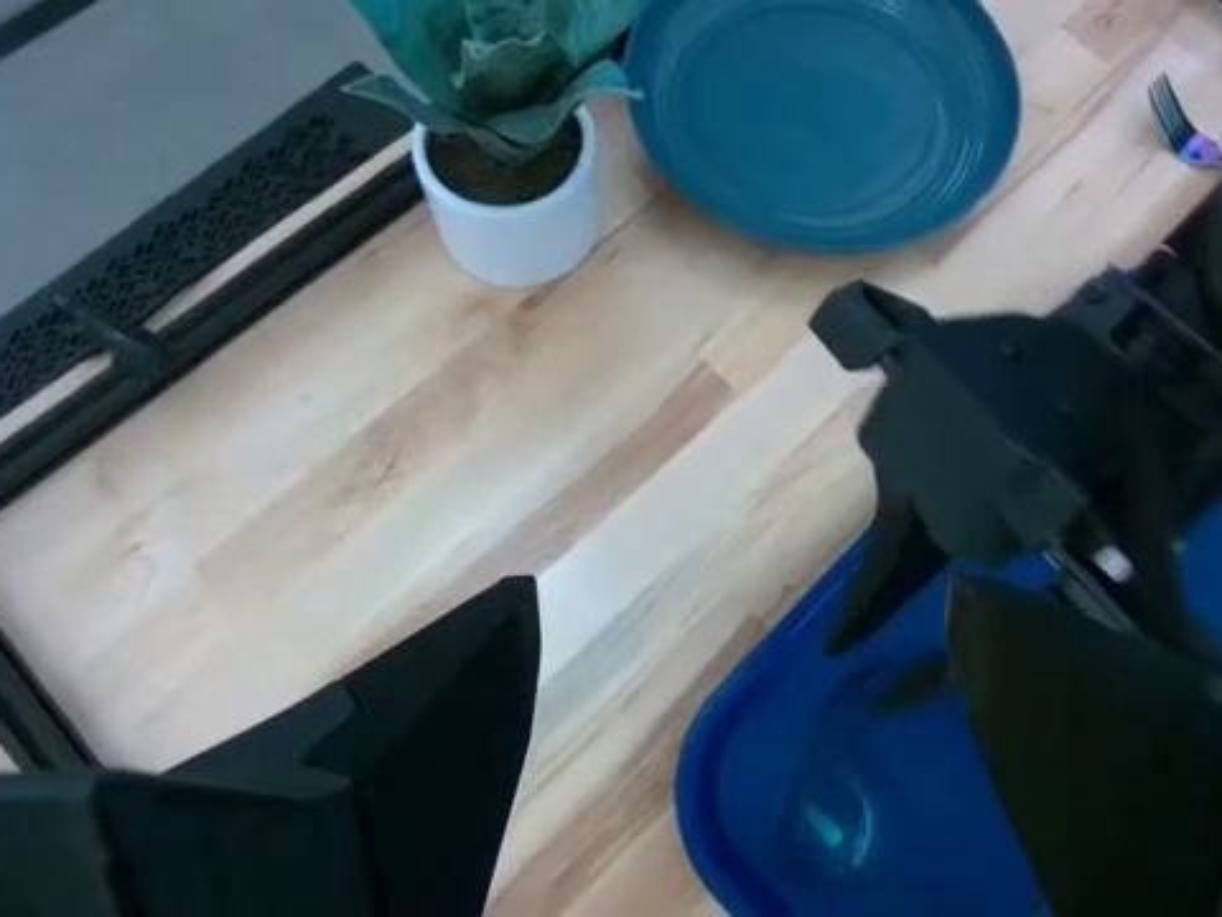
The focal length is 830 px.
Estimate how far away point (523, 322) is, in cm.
49.1
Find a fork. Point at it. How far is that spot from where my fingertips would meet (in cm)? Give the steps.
Where the fingertips would meet: pixel (743, 611), depth ≈ 11.0 cm
Fork: pixel (1200, 151), depth ≈ 54.8 cm
Forward = object depth − fingertip depth = 54.8 − 11.0 = 43.8 cm
Right of the fingertips ≈ 34.8 cm
Down from the fingertips ≈ -23.1 cm
Total distance = √(forward² + right² + down²) = √(43.8² + 34.8² + (-23.1)²) = 60.5 cm
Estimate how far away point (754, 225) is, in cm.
49.6
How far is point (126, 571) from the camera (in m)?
0.437
